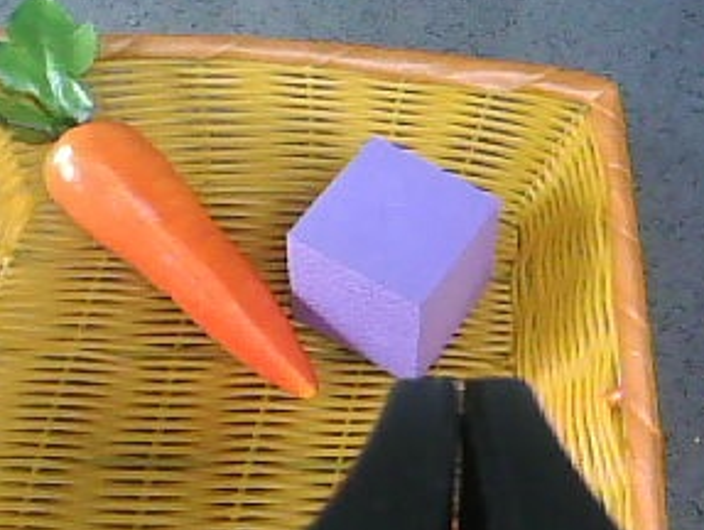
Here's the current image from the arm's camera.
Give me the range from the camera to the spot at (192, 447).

47.2cm

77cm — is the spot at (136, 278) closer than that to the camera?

yes

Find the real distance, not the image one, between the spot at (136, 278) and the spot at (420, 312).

13.4cm

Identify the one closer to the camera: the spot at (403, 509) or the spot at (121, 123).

the spot at (403, 509)

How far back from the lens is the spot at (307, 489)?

46.4cm

